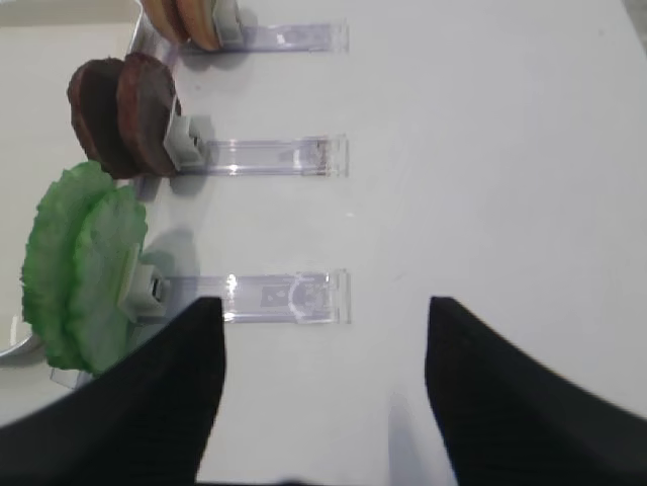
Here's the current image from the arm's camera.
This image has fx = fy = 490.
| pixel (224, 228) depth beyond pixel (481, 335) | 11.1 inches |
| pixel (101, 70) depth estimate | 13.9 inches |
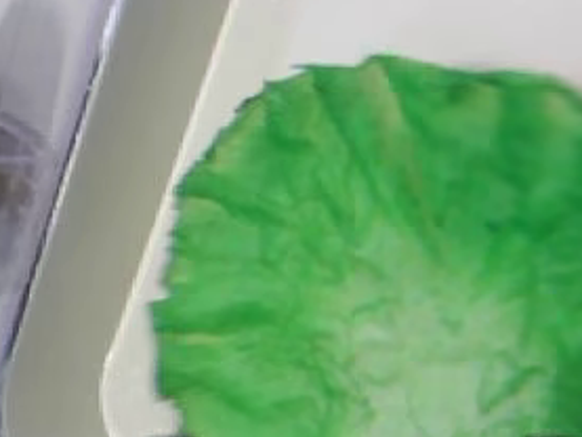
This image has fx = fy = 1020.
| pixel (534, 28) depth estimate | 7.7 inches |
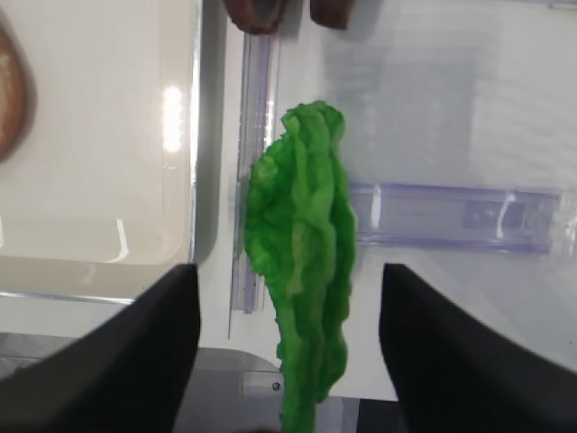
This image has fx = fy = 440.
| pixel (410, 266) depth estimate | 9.5 inches |
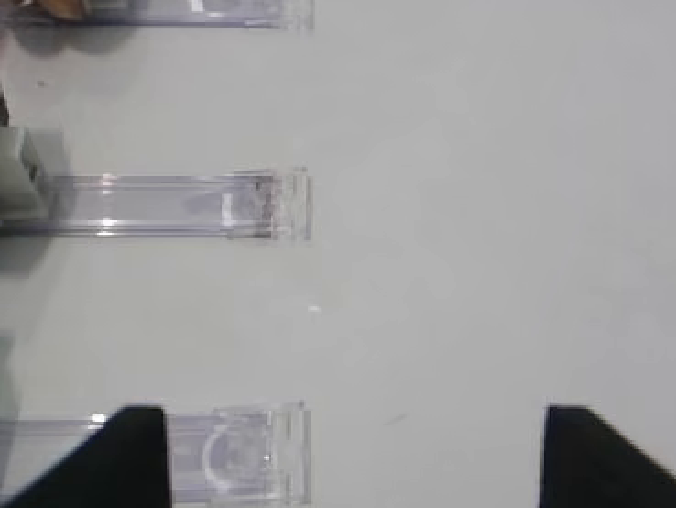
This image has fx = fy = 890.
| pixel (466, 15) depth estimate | 19.8 inches |
